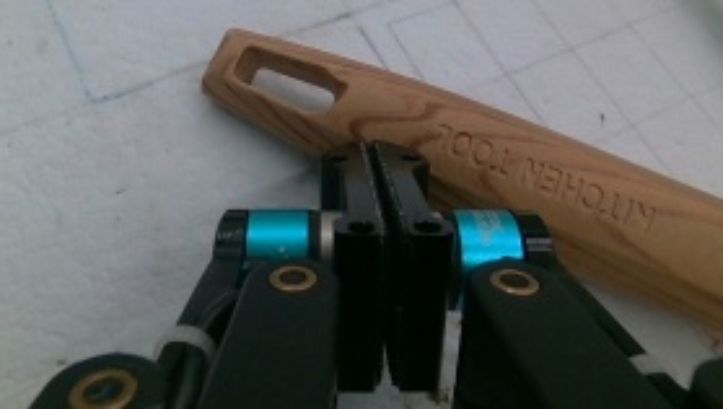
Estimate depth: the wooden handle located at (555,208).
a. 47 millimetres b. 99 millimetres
b.
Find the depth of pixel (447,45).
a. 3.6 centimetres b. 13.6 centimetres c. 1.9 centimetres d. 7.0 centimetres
b.
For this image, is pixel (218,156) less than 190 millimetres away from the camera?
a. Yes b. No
a.
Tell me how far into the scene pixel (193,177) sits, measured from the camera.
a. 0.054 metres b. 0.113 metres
b.
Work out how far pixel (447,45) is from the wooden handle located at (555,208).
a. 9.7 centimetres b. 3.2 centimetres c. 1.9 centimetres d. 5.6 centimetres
d.
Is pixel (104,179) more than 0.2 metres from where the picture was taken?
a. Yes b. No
b.
